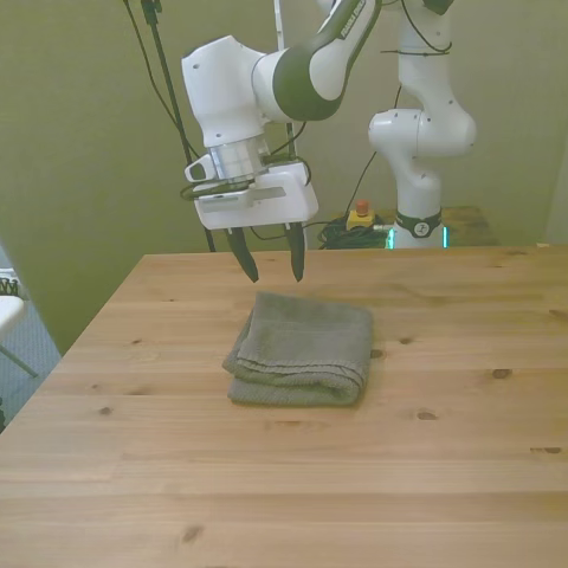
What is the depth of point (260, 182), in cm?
66.5
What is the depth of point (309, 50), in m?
0.592
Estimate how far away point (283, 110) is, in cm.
63.6
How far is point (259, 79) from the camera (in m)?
0.639
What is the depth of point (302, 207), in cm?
65.7
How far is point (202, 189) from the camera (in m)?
0.705
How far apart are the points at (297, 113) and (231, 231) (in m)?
0.220
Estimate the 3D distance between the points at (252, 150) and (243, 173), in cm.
3.3
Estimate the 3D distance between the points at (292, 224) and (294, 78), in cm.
19.7
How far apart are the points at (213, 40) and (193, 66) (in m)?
0.041
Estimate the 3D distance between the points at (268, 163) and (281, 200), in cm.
5.4
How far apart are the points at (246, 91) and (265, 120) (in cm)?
5.9
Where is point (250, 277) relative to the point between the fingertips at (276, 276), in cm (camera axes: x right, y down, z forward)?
-4.4, 0.2, 0.8
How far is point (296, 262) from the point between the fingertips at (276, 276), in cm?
6.0
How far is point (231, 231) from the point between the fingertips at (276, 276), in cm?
10.0
